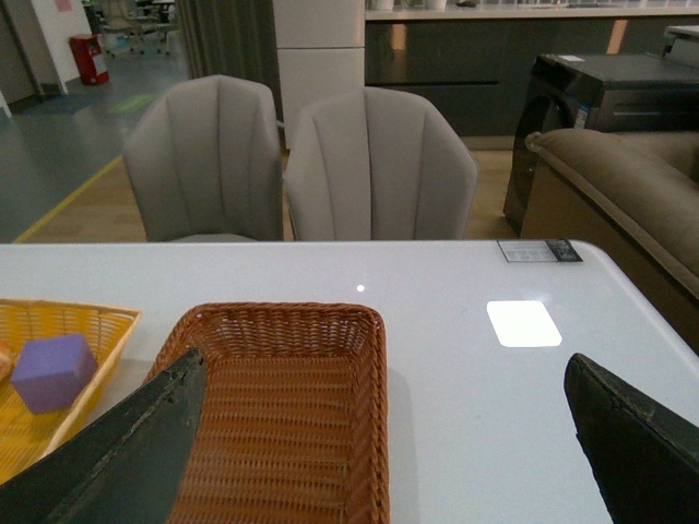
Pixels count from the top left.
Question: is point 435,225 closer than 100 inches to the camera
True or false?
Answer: True.

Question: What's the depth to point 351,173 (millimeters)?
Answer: 1105 millimeters.

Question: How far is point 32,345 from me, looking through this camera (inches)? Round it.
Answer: 20 inches.

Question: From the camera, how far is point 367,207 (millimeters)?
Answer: 1161 millimeters.

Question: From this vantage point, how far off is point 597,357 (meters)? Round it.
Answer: 0.59 meters.

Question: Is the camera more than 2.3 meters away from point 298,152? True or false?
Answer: False.

